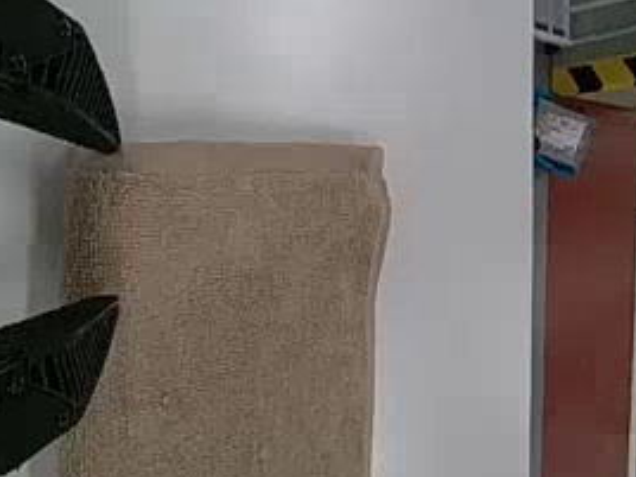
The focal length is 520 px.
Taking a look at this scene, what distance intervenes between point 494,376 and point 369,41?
259 mm

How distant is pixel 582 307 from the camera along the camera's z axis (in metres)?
2.248

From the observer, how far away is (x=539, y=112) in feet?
5.819

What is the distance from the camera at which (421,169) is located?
327 millimetres

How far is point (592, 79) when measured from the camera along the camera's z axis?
1.848m

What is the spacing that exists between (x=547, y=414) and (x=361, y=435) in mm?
2154

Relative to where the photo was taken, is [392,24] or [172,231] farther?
[392,24]

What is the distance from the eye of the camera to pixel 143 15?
21.6 centimetres

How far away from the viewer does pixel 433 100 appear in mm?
328

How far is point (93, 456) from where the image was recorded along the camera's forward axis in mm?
203

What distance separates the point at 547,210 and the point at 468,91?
6.006 ft

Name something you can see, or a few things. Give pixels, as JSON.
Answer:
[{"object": "towel", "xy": [238, 297]}]

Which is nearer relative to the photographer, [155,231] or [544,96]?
[155,231]

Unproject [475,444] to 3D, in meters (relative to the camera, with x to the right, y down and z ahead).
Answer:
(0.116, 0.152, 0.384)

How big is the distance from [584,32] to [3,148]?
2056 millimetres

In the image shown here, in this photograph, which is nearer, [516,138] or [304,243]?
[304,243]

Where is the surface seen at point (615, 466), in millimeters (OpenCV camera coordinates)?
(1464, 1121, 2588)

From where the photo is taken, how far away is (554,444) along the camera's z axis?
2.201 metres
